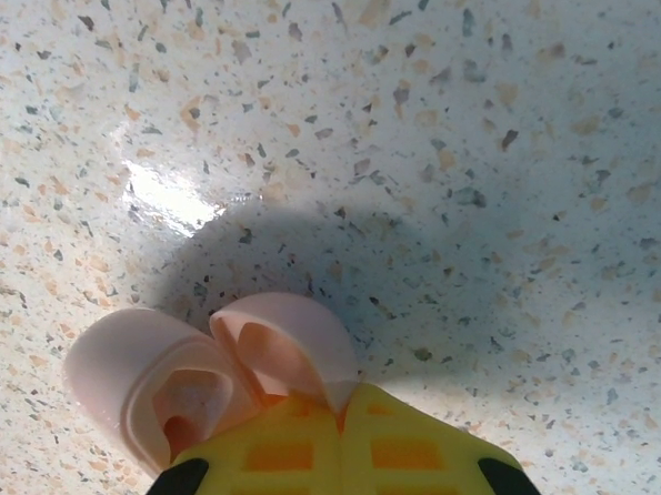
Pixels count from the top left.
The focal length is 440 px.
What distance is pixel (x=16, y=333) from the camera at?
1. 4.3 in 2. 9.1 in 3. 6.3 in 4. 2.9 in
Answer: 1. 4.3 in
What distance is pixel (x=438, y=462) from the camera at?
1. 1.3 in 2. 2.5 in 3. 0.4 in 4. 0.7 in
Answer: 2. 2.5 in
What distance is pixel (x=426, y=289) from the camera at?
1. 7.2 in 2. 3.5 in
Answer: 2. 3.5 in
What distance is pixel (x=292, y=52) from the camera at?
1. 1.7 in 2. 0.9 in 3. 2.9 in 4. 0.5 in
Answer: 3. 2.9 in
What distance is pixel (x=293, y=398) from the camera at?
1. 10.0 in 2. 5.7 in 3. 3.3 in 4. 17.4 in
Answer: 3. 3.3 in
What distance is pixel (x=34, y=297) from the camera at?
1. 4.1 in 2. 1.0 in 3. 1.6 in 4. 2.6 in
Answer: 1. 4.1 in
